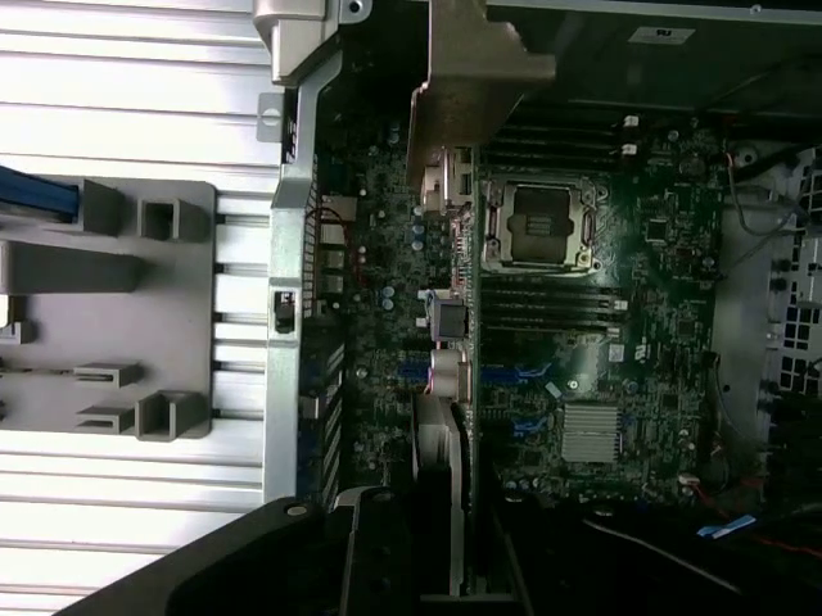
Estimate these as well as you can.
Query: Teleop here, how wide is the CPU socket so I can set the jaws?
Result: About 82 mm.
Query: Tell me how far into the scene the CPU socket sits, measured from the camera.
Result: 383 mm.
